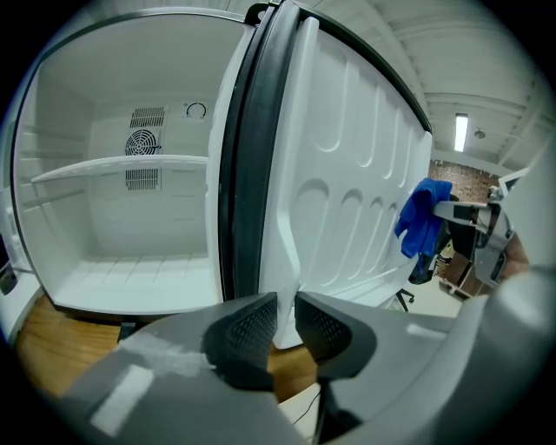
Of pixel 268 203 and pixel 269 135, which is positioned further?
pixel 268 203

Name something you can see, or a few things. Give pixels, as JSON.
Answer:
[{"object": "cloth", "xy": [421, 218]}]

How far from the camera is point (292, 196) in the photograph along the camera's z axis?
0.400 ft

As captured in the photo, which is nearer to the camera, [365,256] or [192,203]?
[365,256]

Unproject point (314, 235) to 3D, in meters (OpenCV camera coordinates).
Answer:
(0.036, 0.011, 0.149)

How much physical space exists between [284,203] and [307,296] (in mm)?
75

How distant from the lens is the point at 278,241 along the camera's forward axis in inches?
3.86

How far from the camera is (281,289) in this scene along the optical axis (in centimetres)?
11.0

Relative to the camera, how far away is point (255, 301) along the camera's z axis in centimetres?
9.3

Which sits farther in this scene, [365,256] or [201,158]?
[365,256]

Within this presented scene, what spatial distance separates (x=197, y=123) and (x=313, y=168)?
12.37 inches

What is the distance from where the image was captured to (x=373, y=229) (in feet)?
0.63

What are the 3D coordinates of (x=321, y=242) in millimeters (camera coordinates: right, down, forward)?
(46, 19, 156)

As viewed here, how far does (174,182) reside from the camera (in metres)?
0.26

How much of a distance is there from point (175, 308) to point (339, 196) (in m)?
0.28

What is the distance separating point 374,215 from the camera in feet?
0.59

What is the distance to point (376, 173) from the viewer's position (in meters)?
0.15

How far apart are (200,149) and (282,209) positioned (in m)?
0.30
